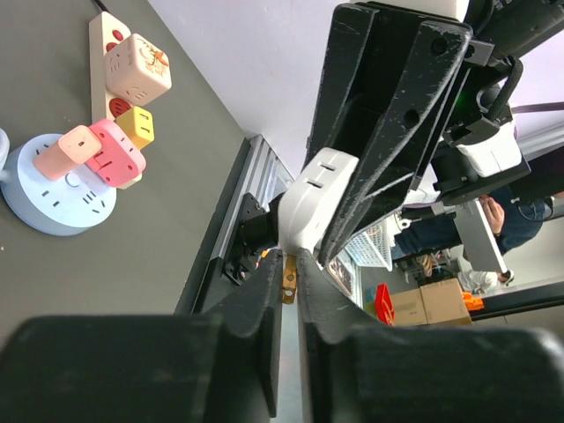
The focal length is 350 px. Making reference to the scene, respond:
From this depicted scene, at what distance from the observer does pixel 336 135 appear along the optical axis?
17.6 centimetres

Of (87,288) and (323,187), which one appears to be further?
(87,288)

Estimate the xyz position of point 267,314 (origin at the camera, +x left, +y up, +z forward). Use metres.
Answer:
(0.004, -0.024, 0.079)

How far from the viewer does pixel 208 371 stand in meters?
0.03

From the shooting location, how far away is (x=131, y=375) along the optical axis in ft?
0.10

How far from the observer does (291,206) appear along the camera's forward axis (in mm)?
142

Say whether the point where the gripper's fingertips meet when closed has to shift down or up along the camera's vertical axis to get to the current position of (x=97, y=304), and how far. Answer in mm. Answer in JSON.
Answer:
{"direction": "down", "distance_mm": 77}

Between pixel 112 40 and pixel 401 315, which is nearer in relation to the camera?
pixel 112 40

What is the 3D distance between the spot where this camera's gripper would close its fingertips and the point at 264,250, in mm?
465

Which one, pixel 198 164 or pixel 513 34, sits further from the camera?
pixel 198 164

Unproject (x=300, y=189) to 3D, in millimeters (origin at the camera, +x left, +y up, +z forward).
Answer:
(-6, 10, 146)

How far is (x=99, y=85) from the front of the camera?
0.43 m

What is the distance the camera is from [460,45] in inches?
5.94

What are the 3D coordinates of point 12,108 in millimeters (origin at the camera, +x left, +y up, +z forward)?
(278, 105, 345)

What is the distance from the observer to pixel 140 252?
0.42 m

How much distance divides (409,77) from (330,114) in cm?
4.1

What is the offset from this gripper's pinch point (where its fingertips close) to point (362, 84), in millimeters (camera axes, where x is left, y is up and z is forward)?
(-41, 89, 38)

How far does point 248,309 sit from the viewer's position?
0.270 feet

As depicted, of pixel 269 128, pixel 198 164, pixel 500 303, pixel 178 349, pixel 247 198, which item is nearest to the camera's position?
pixel 178 349

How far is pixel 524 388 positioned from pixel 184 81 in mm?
685

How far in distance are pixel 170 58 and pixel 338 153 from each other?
565 millimetres

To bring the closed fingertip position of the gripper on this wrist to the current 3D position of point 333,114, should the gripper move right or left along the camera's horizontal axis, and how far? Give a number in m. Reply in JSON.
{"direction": "right", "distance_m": 0.023}

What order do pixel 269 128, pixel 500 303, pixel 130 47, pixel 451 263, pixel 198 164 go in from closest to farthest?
pixel 130 47 < pixel 198 164 < pixel 269 128 < pixel 500 303 < pixel 451 263

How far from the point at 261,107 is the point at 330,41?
635 mm

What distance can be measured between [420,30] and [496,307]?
16.036 feet

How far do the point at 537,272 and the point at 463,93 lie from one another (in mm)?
5117

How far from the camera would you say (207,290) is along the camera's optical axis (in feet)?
1.65
